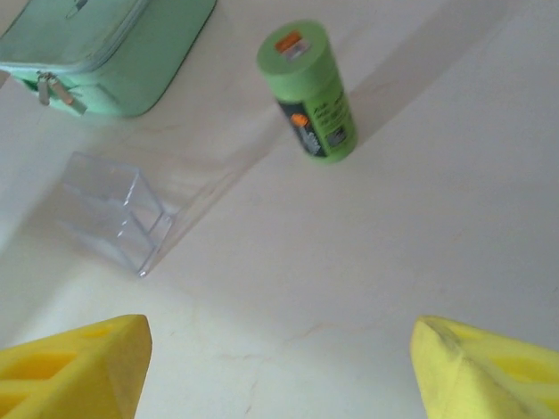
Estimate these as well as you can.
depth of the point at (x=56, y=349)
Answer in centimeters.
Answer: In this image, the depth of the point at (x=56, y=349) is roughly 7.1 centimeters.
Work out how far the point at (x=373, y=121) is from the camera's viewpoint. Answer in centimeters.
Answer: In camera coordinates, the point at (x=373, y=121) has a depth of 30.7 centimeters.
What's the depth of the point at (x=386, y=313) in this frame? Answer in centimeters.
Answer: Relative to the camera, the point at (x=386, y=313) sits at a depth of 23.8 centimeters.
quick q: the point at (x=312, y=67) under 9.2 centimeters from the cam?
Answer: No.
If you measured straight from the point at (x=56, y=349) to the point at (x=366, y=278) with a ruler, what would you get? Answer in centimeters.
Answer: Measured point to point, the point at (x=56, y=349) and the point at (x=366, y=278) are 21.3 centimeters apart.
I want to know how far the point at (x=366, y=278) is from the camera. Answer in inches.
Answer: The point at (x=366, y=278) lies at roughly 10.0 inches from the camera.
